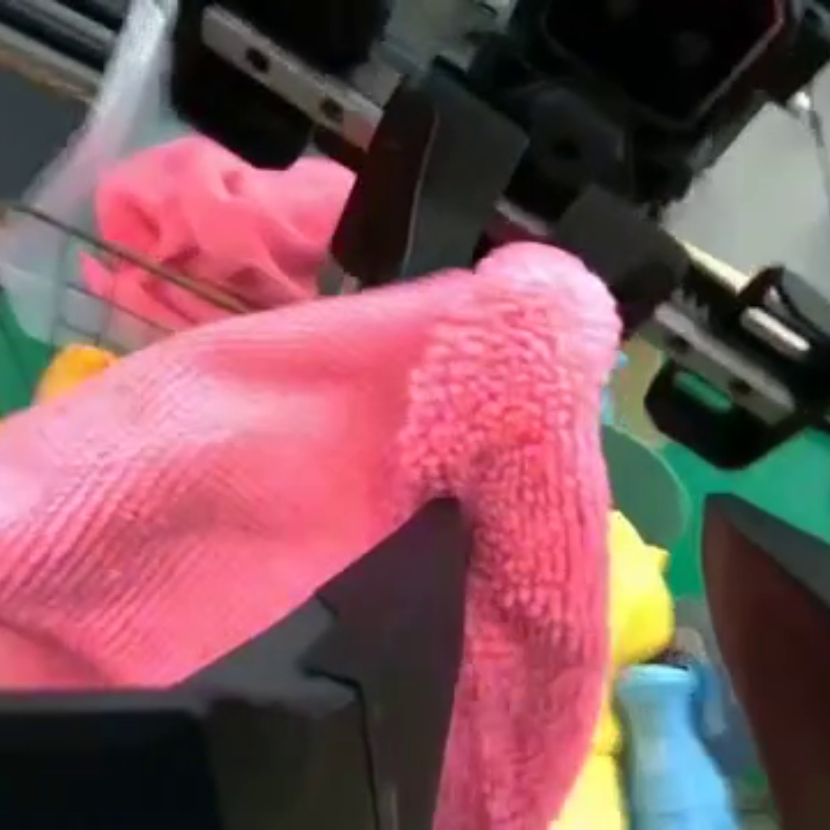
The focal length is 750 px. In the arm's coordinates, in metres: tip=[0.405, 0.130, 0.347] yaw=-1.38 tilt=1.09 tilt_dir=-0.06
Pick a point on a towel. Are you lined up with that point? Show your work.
Towel: pixel (236, 487)
Where the gripper would land, going straight down: (577, 541)
Error right in the image ≈ -0.046 m
Error up in the image ≈ 0.014 m
Image right, in the arm's axes = (cos(yaw), sin(yaw)) = (cos(-1.38), sin(-1.38)) = (0.190, -0.982)
Image up, in the arm's axes = (-sin(yaw), cos(yaw)) = (0.982, 0.190)
Move = error right × image right + error up × image up = -0.046 × (0.190, -0.982) + 0.014 × (0.982, 0.190) = (0.005, 0.048) m
Goal = tip + move = (0.405, 0.130) + (0.005, 0.048) = (0.410, 0.178) m
Distance to move = √(0.005² + 0.048²) = 0.048 m
Lined up (within 0.02 m)? 0.048 ≥ 0.02, so no
